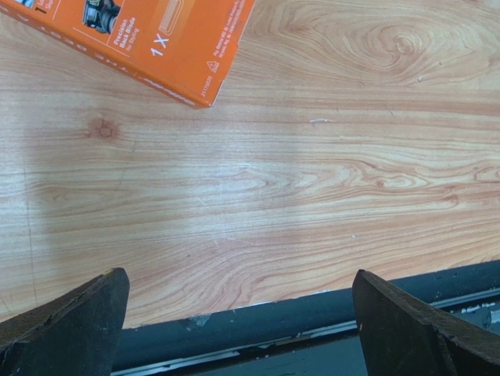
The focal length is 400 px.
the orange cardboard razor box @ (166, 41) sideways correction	4 cm to the left
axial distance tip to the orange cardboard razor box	11 cm
